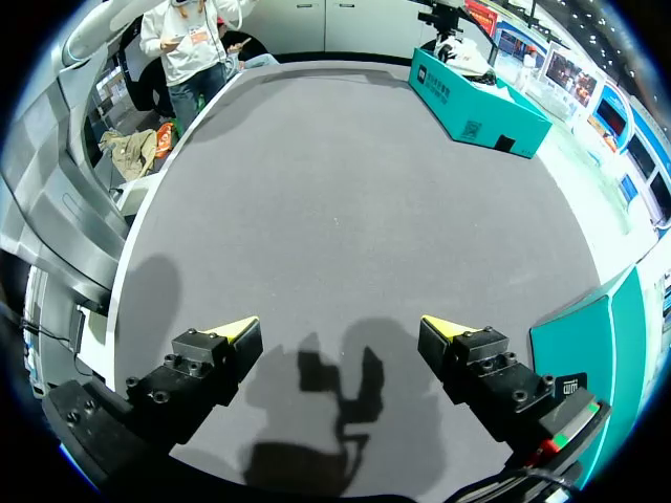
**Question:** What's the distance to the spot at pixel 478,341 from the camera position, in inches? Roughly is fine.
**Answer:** 3 in

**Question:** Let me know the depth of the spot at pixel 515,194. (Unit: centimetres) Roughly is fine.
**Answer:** 34 cm

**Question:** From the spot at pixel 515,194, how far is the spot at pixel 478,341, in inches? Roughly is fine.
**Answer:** 17 in

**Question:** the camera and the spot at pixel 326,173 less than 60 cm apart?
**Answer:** Yes

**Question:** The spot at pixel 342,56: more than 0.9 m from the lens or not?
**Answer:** Yes

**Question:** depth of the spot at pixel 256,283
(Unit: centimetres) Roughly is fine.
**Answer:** 24 cm

